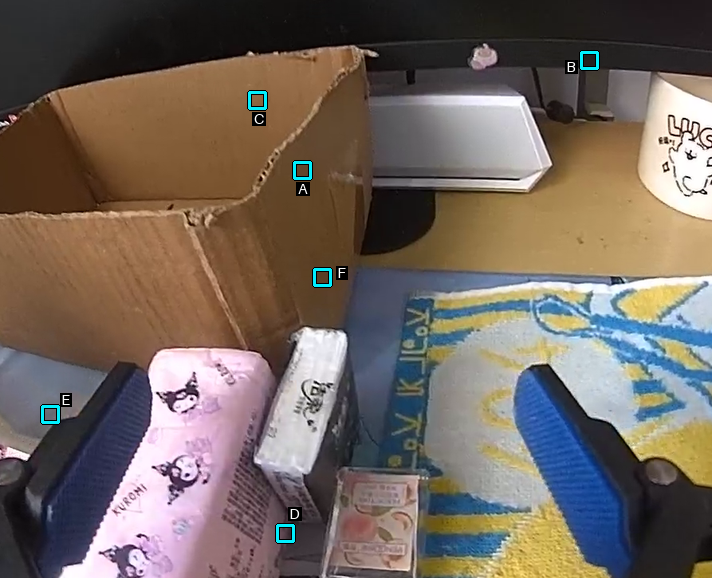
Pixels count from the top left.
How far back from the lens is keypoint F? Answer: 7.8 in
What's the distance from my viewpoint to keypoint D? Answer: 6.2 in
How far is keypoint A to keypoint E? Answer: 7.3 in
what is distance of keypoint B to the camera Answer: 9.4 in
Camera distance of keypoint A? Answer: 6.7 in
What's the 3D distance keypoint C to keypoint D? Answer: 9.0 in
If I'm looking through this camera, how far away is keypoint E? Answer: 8.5 in
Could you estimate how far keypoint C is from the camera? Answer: 10.5 in
